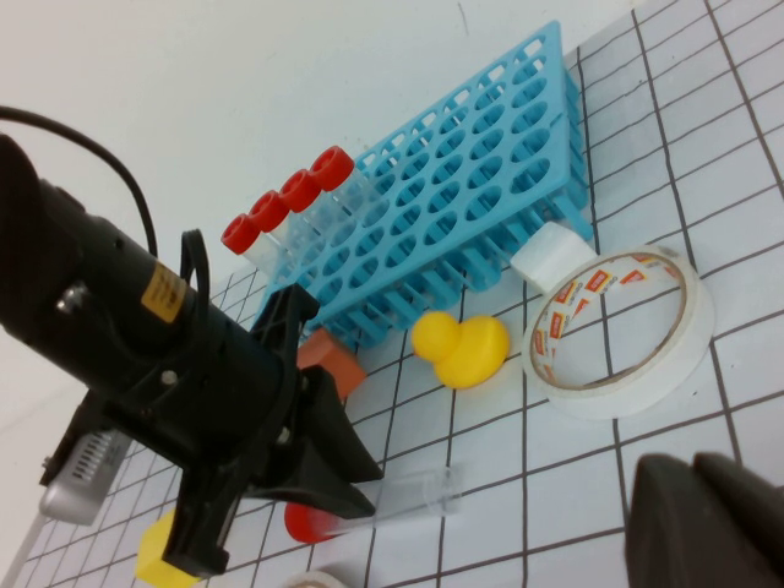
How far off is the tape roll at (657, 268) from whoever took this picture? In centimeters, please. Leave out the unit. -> 37
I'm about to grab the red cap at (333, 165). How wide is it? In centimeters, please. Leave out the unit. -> 3
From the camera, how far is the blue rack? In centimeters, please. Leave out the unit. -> 47
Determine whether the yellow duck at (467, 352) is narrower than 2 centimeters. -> No
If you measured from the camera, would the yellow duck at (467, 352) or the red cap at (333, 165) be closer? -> yellow duck
